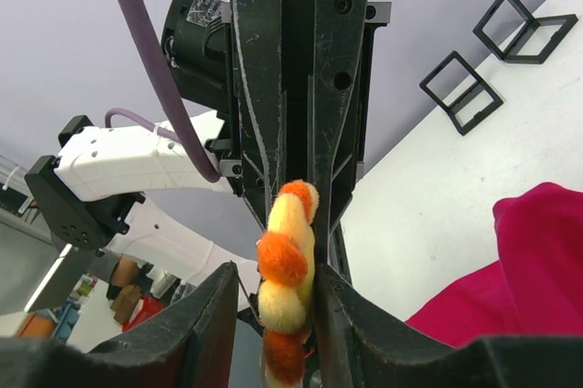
(1) Question for the scene: gripper goes 0.1 meters ahead in its facing direction — is the red cloth @ (580, 278) still beyond it? Write 1 for yes and 0 for no.
Solution: 0
(2) How far sideways must you move the gripper to be aligned with the red cloth @ (580, 278)? [m]
Solution: right: 0.207
